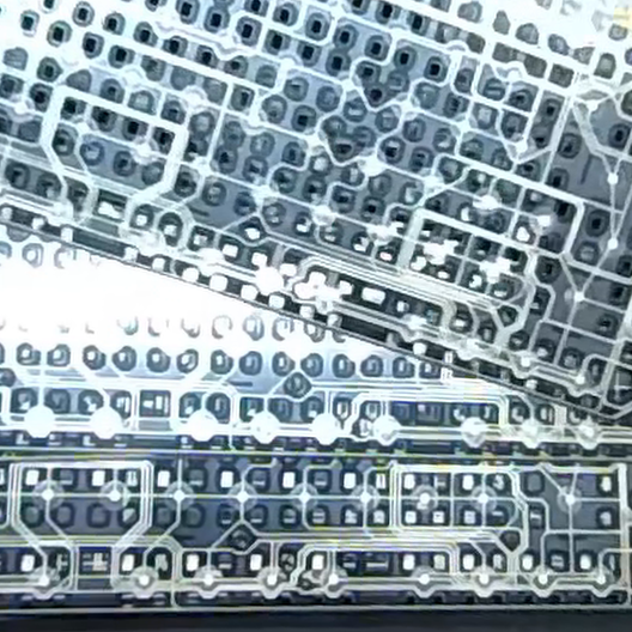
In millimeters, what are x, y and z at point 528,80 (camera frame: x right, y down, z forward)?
(65, -72, 279)

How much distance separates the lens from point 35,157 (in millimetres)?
280

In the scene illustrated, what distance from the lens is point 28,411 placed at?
0.272m

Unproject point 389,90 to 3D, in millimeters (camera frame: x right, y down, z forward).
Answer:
(23, -68, 280)

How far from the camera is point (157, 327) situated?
0.919ft

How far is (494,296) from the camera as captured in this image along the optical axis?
0.286 meters

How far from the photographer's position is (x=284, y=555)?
275 millimetres

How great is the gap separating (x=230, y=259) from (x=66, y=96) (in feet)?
0.223

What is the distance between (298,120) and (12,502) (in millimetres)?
142

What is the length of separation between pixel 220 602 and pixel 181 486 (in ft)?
0.121

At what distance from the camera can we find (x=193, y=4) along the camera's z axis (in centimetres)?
27.7

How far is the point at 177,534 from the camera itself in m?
0.272

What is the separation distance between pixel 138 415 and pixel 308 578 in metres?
0.072

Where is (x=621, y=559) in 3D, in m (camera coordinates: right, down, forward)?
(0.098, 0.078, 0.282)

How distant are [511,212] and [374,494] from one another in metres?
0.098

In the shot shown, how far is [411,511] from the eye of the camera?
0.280 metres

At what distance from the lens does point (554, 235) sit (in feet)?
0.933

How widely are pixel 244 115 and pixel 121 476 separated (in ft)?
0.378
